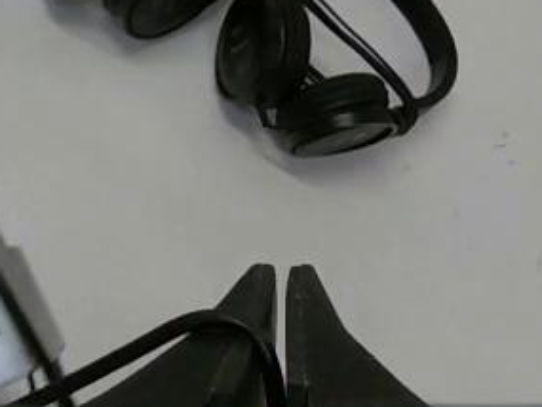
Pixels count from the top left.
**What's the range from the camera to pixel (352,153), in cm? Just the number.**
47.8

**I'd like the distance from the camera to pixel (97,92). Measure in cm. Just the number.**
43.1

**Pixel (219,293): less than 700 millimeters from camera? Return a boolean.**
true

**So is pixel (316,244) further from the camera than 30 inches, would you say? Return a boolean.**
false

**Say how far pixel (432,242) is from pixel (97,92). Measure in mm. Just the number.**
228

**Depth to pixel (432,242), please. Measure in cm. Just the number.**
48.2

